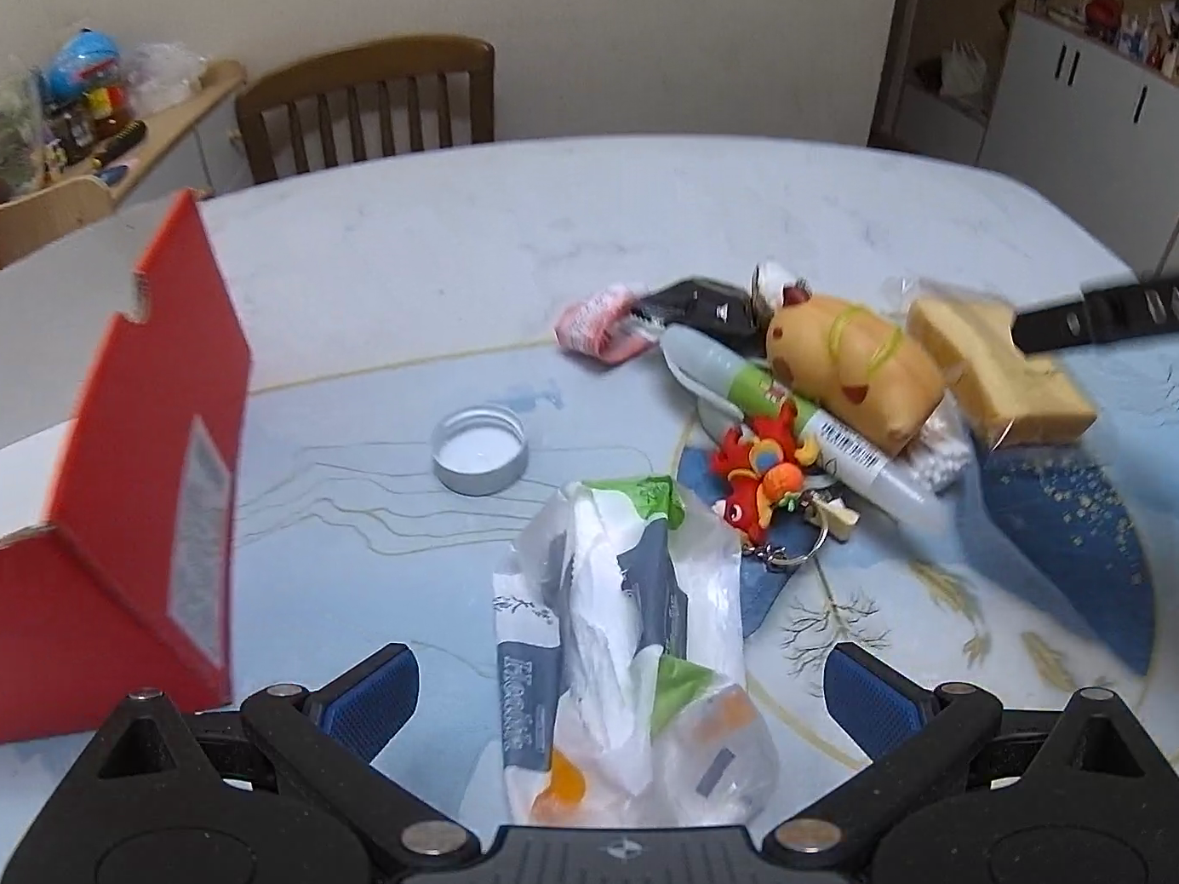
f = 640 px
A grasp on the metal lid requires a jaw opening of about 1.6in.
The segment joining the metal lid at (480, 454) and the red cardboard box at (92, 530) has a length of 6.4in.
